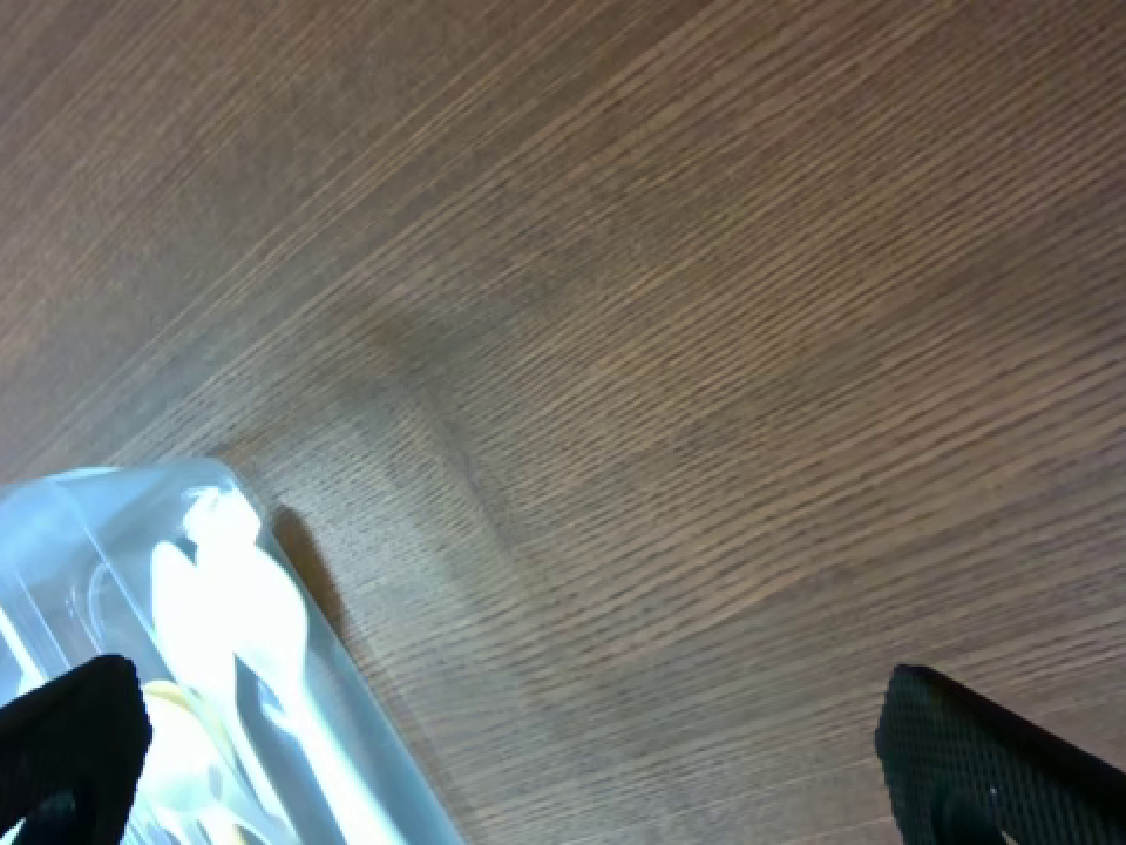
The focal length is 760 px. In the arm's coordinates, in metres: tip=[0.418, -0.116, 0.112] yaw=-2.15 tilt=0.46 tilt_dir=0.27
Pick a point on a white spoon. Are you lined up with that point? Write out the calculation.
White spoon: pixel (261, 606)
Where the gripper would land: (671, 493)
Error right in the picture ≈ -0.138 m
Error up in the picture ≈ -0.052 m
Picture right, in the arm's axes = (cos(yaw), sin(yaw)) = (cos(-2.15), sin(-2.15)) = (-0.547, -0.837)
Picture up, in the arm's axes = (-sin(yaw), cos(yaw)) = (0.837, -0.547)
Move = error right × picture right + error up × picture up = -0.138 × (-0.547, -0.837) + (-0.052) × (0.837, -0.547) = (0.032, 0.144) m
New position = tip + move = (0.418, -0.116) + (0.032, 0.144) = (0.450, 0.028) m
Length of the move = √(0.032² + 0.144²) = 0.148 m
Lined up (within 0.02 m)? 0.148 ≥ 0.02, so no
